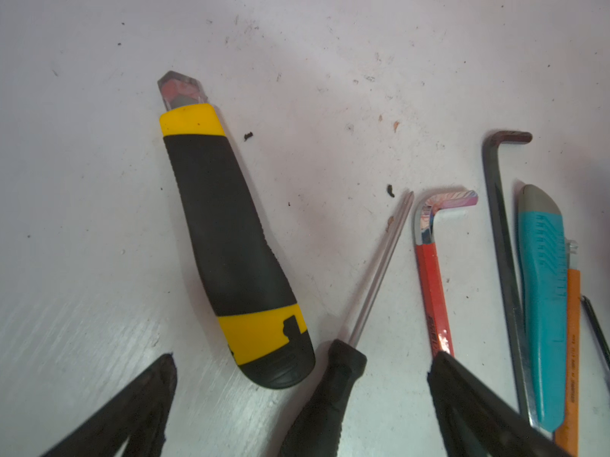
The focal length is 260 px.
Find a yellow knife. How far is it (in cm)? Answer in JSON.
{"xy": [228, 237], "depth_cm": 12.4}
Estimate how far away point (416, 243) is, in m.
0.17
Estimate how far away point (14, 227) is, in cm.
11.7
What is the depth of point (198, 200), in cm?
12.4
